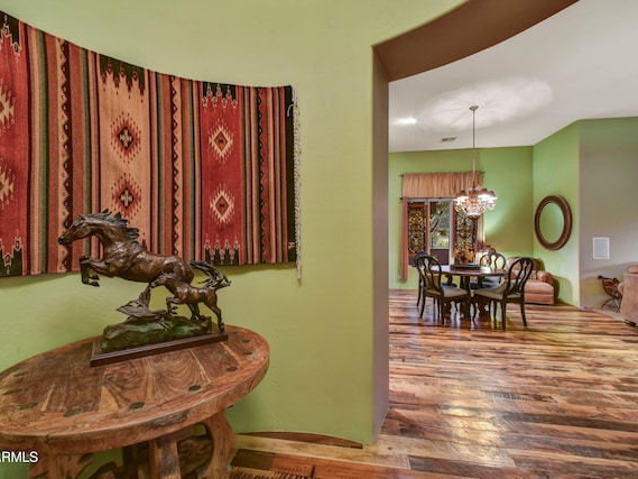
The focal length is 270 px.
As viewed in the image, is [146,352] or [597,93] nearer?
[146,352]

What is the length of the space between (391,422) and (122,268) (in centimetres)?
172

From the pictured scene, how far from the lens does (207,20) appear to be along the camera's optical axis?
148 cm

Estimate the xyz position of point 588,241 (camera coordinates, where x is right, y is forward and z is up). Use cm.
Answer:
(444, 458, -4)

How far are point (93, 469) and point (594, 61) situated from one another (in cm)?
519

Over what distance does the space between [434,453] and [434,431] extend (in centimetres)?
18

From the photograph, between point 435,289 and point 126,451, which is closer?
point 126,451

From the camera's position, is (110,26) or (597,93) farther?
(597,93)

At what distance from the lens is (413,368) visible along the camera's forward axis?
2.47 m

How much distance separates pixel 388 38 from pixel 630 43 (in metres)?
3.09

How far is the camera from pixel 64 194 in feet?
3.63

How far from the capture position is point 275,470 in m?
1.35

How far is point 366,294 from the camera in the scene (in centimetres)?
148

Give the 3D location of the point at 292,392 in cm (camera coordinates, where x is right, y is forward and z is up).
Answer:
(-15, 154, -86)

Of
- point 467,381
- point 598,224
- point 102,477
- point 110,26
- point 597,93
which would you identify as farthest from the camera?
point 598,224

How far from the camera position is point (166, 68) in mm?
1417

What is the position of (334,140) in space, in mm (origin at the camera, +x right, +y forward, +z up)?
(85, 1490, 535)

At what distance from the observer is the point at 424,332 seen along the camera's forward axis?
347 cm

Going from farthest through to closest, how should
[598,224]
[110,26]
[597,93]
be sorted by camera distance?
[598,224], [597,93], [110,26]

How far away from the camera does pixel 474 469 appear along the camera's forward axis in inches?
54.2

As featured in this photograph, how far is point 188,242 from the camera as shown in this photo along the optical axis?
140cm

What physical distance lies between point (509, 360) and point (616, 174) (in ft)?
13.7

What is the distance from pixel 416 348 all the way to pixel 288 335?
1.96 metres
